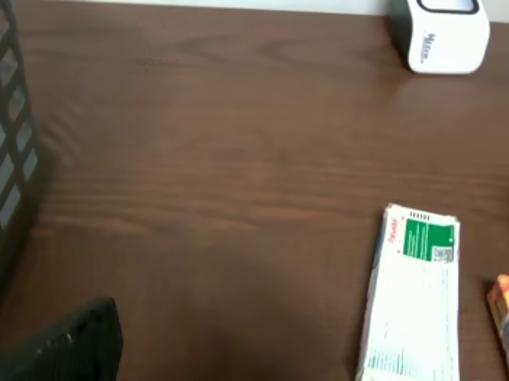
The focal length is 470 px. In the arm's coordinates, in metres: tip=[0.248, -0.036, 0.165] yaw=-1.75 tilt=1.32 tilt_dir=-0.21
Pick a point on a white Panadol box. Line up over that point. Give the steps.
White Panadol box: at (409, 355)
Going straight down, the gripper lands: below the picture
Offset right in the picture ≈ 0.069 m
Offset up in the picture ≈ 0.072 m
Picture right, in the arm's axes = (cos(yaw), sin(yaw)) = (cos(-1.75), sin(-1.75)) = (-0.178, -0.984)
Picture up, in the arm's axes = (-sin(yaw), cos(yaw)) = (0.984, -0.178)
Move = offset right × picture right + offset up × picture up = 0.069 × (-0.178, -0.984) + 0.072 × (0.984, -0.178) = (0.059, -0.081) m
New position = tip + move = (0.248, -0.036) + (0.059, -0.081) = (0.307, -0.117) m
Length of the move = √(0.059² + (-0.081)²) = 0.100 m
Lined up before the move (within 0.02 m)? 0.100 ≥ 0.02, so no
